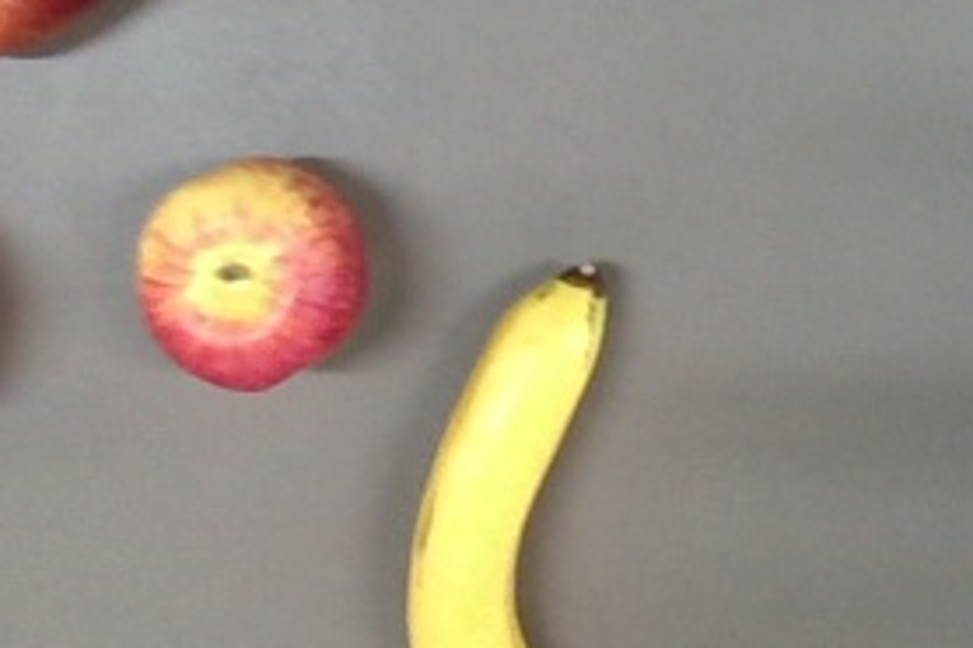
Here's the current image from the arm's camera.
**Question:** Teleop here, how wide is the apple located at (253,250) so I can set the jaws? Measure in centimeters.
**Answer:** About 7.3cm, judging by the image.

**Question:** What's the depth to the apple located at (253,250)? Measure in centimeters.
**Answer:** About 42.0cm.

